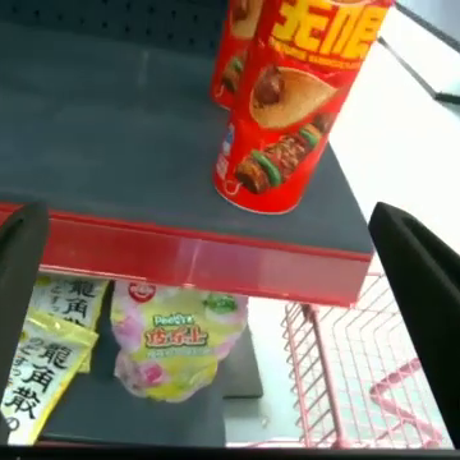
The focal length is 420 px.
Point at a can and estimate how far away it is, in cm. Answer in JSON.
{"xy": [317, 33], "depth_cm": 20.5}
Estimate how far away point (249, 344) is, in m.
1.259
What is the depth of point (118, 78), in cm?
40.4
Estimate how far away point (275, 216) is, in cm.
28.1
